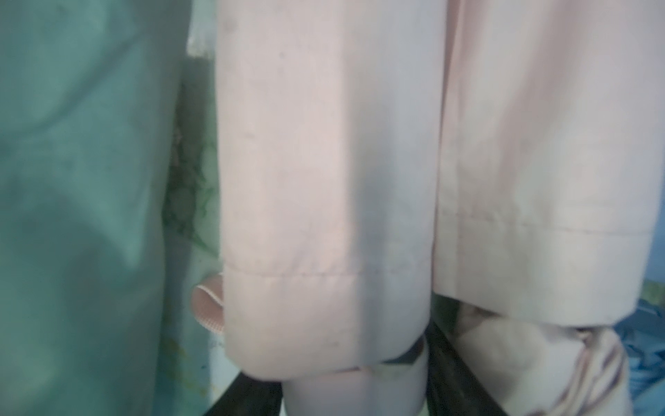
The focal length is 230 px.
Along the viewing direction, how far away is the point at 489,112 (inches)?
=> Around 2.4 in
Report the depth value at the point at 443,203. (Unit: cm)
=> Around 7.2 cm
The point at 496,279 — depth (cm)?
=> Around 6.8 cm
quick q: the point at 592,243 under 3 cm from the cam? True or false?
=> False
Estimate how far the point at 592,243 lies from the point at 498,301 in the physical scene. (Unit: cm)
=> Around 2.6 cm
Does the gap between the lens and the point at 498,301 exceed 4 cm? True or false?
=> True
